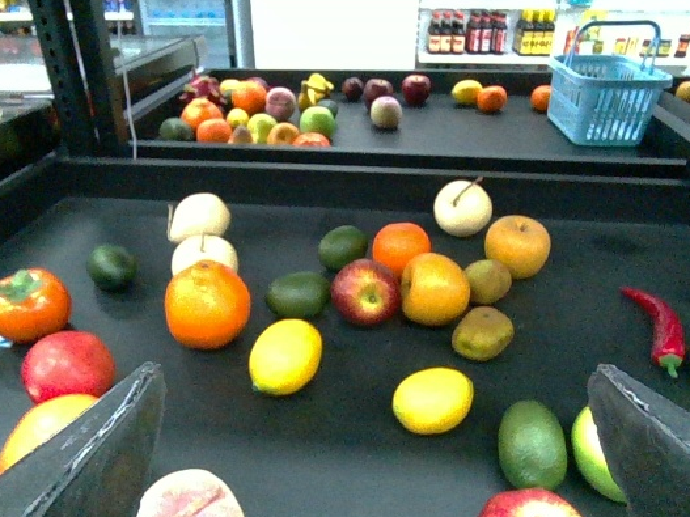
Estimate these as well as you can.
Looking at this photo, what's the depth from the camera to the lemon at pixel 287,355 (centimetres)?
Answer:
56.6cm.
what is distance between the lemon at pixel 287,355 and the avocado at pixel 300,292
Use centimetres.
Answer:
13.1cm.
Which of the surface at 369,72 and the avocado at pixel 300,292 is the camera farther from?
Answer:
The surface at 369,72.
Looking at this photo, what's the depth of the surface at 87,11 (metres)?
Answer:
1.067m.
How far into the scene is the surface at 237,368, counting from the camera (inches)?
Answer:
24.2in.
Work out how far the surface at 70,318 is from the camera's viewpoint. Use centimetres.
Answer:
69.2cm.
